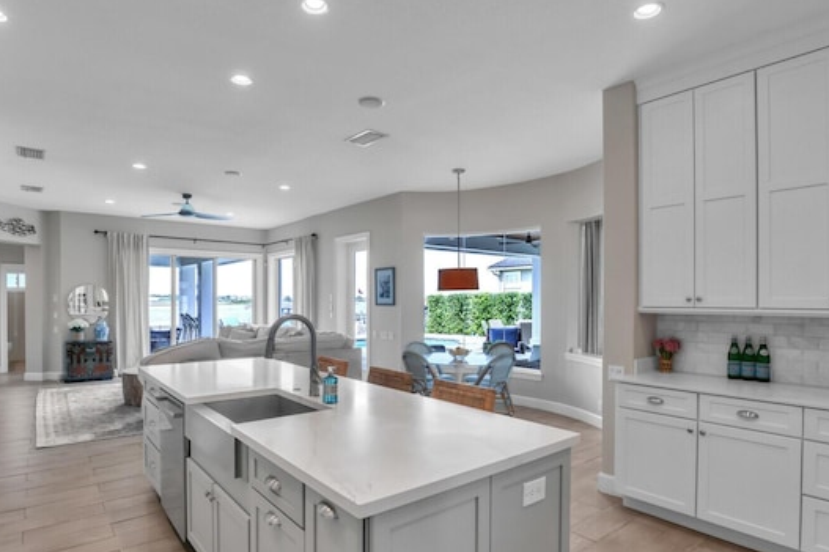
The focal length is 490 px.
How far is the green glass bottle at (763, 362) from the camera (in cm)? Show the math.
Edge pixels: (762, 337), (762, 382)
True span: about 27.5 cm
Apparent span = 382 - 337 = 45 px
Distance = focal length * true span / apparent span = 490 * 27.5 / 45 = 299.4 cm
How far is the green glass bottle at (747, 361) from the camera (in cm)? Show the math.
Edge pixels: (749, 336), (747, 380)
True span: about 27.5 cm
Apparent span = sqrt((749 - 747)^2 + (380 - 336)^2) = 44 px
Distance = focal length * true span / apparent span = 490 * 27.5 / 44 = 306.2 cm
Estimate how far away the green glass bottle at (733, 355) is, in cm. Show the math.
Edge pixels: (735, 336), (733, 379)
True span: about 27.5 cm
Apparent span = sqrt((735 - 733)^2 + (379 - 336)^2) = 43 px
Distance = focal length * true span / apparent span = 490 * 27.5 / 43 = 313.4 cm
